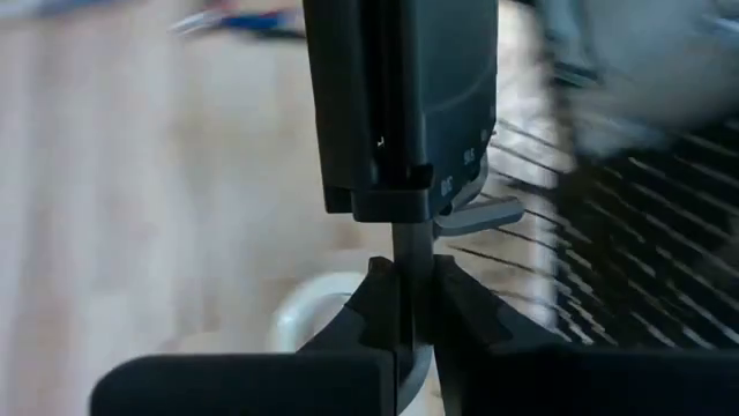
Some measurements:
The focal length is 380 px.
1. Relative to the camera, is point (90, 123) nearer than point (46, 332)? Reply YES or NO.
NO.
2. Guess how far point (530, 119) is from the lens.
About 0.504 m.
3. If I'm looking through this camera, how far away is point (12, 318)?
About 0.256 m.
